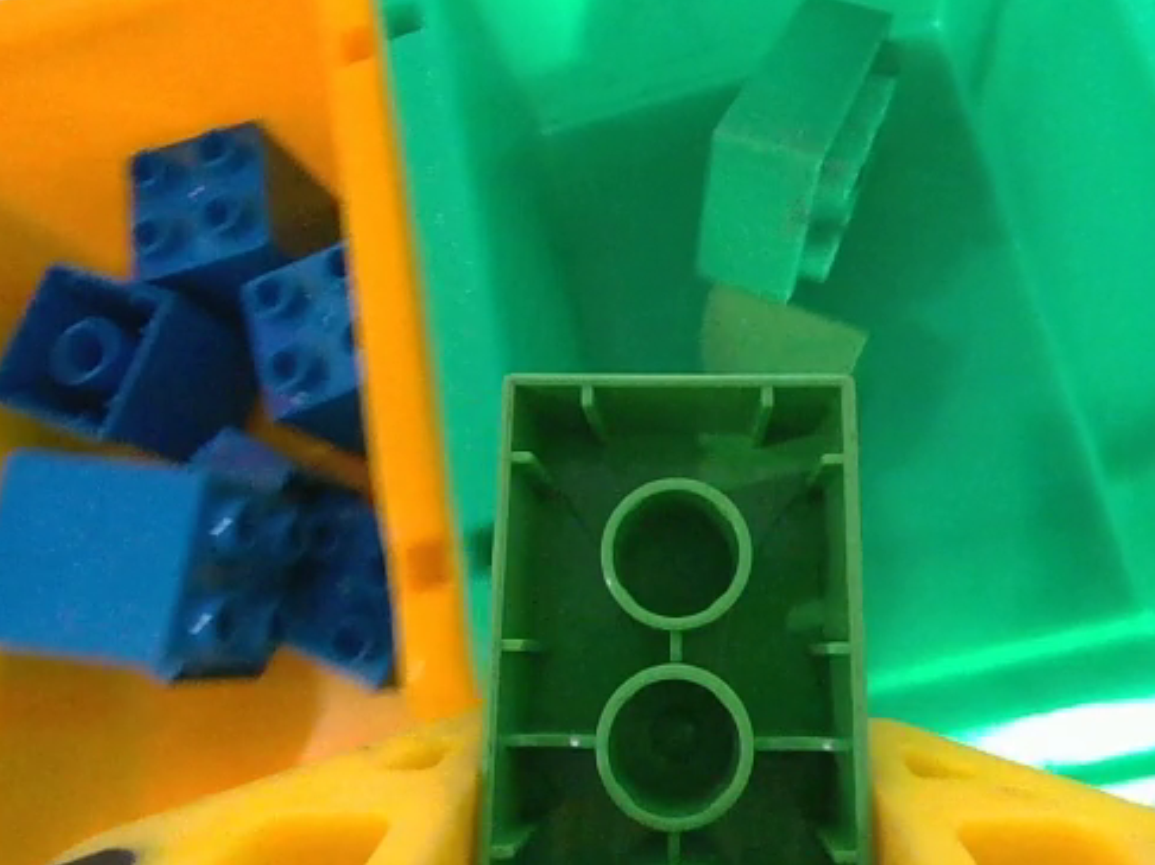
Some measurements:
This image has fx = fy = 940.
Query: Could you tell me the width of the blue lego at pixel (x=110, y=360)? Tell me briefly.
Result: About 1.3 inches.
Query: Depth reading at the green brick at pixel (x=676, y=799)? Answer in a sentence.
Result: It's roughly 3.1 inches from the lens.
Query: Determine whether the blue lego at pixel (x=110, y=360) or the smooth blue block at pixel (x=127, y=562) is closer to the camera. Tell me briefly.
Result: the smooth blue block
